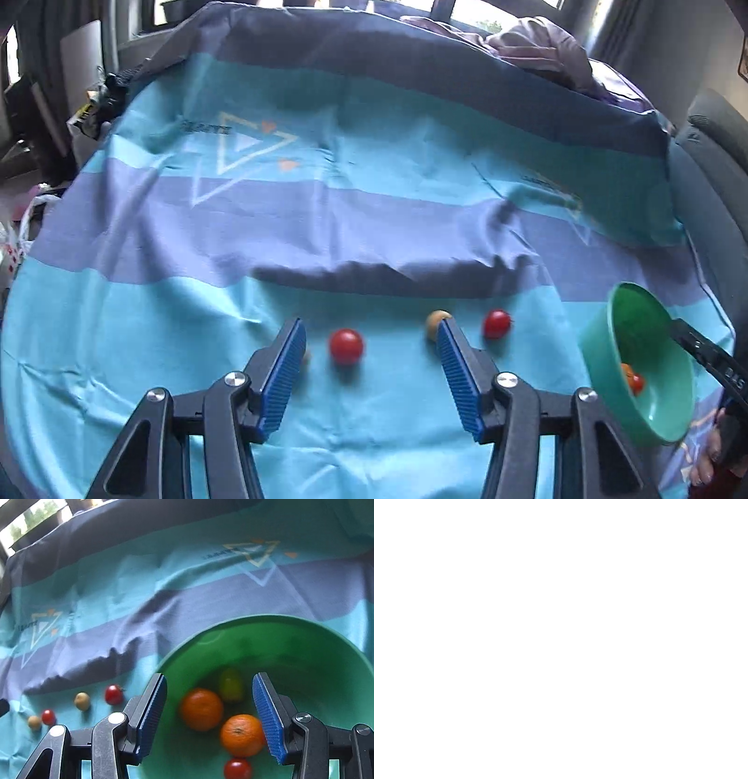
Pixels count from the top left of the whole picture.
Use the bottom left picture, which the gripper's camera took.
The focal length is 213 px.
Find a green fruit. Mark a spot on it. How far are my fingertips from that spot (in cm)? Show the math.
Where the fingertips would meet: pixel (213, 681), depth ≈ 12.9 cm
Green fruit: pixel (231, 685), depth ≈ 21.8 cm
Ahead = object depth - fingertip depth = 21.8 - 12.9 = 8.9 cm
Right of the fingertips ≈ 2.0 cm
Down from the fingertips ≈ 3.0 cm
Total distance = sqrt(ahead^2 + right^2 + down^2) = sqrt(8.9^2 + 2.0^2 + 3.0^2) = 9.6 cm
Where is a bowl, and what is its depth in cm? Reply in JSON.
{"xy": [332, 648], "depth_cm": 17.7}
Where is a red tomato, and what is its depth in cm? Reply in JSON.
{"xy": [238, 771], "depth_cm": 15.2}
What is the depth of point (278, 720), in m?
0.08
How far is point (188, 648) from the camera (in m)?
0.21
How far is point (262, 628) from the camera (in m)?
0.22
